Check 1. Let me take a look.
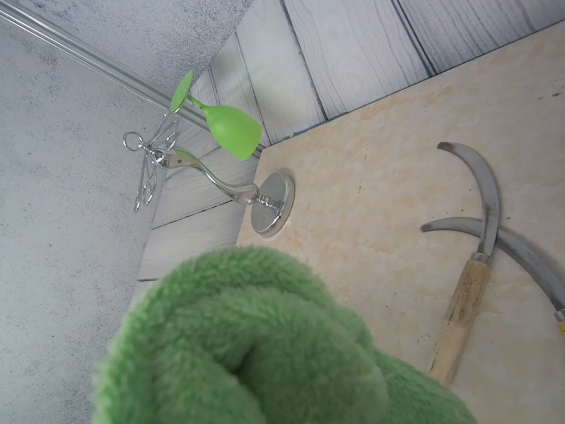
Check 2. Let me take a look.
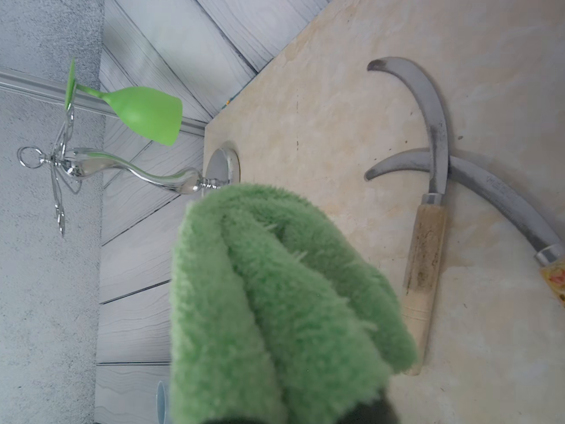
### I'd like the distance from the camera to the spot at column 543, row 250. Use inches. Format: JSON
{"result_in": 7.1}

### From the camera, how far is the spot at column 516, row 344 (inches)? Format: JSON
{"result_in": 7.7}

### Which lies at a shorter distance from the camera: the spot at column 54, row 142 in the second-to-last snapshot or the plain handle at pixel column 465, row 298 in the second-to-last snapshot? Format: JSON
{"result": "plain handle at pixel column 465, row 298 in the second-to-last snapshot"}

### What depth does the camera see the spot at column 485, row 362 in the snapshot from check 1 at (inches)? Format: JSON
{"result_in": 11.4}

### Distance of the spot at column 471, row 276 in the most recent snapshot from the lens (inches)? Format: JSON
{"result_in": 8.7}

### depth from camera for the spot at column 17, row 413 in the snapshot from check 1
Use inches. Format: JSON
{"result_in": 21.3}

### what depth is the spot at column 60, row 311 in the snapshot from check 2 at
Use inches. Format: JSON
{"result_in": 22.6}

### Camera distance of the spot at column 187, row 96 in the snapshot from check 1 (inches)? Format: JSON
{"result_in": 20.9}

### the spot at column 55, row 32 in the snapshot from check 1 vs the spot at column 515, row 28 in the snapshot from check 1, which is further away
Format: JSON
{"result": "spot at column 55, row 32 in the snapshot from check 1"}

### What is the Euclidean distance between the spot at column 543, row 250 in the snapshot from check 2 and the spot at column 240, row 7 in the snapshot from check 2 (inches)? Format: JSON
{"result_in": 16.5}

